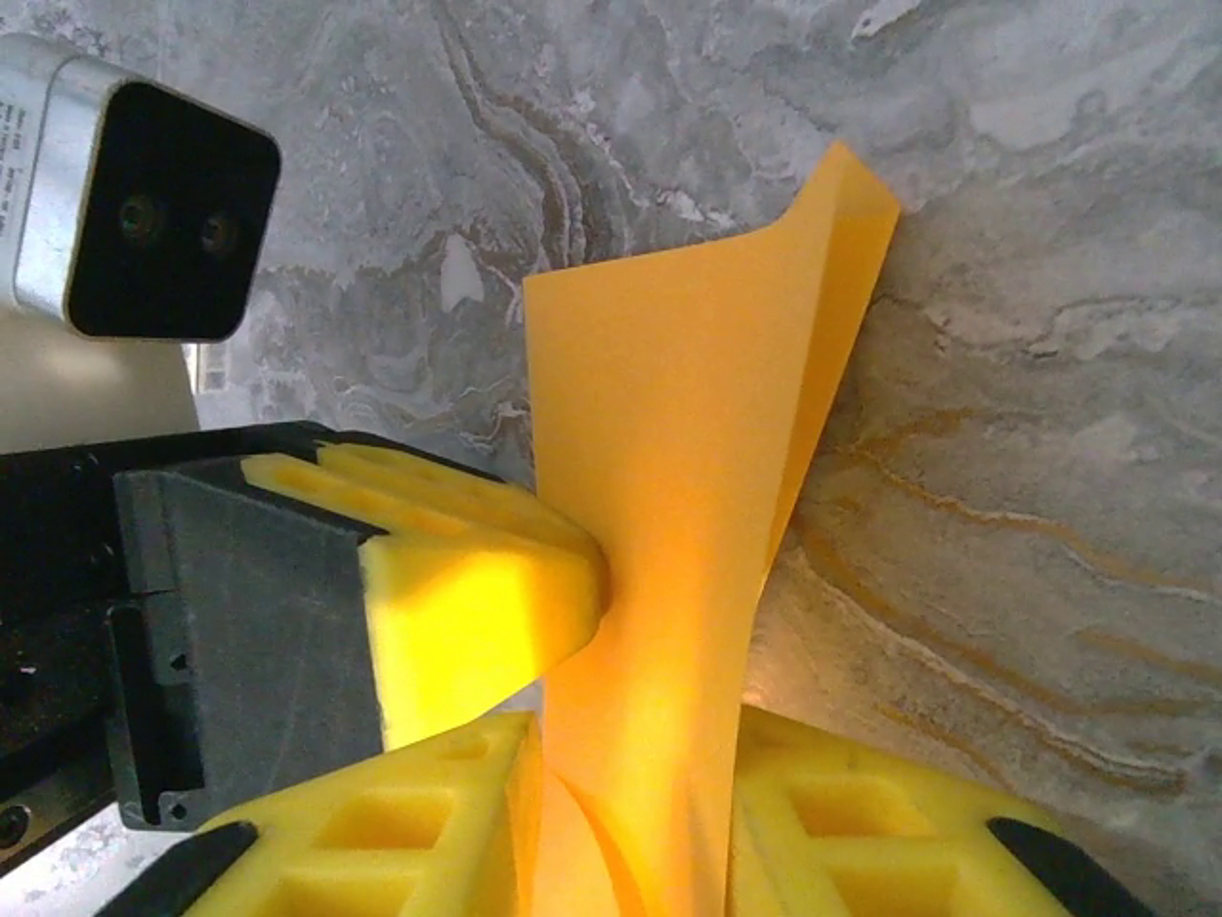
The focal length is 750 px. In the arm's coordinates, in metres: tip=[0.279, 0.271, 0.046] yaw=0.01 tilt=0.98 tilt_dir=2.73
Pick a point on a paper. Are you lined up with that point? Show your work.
Paper: at (669, 459)
Where the gripper would land if it went straight down: (782, 682)
Error right in the picture: about -0.020 m
Error up in the picture: about 0.033 m
Picture right, in the arm's axes = (cos(yaw), sin(yaw)) = (cos(0.01), sin(0.01)) = (1.000, 0.010)
Picture up, in the arm's axes = (-sin(yaw), cos(yaw)) = (-0.010, 1.000)
Move = error right * picture right + error up * picture up = -0.020 * (1.000, 0.010) + 0.033 * (-0.010, 1.000) = (-0.020, 0.033) m
New position = tip + move = (0.279, 0.271) + (-0.020, 0.033) = (0.259, 0.304) m
Length of the move = sqrt((-0.020)^2 + 0.033^2) = 0.039 m
Lined up (within 0.02 m)? 0.039 >= 0.02, so no
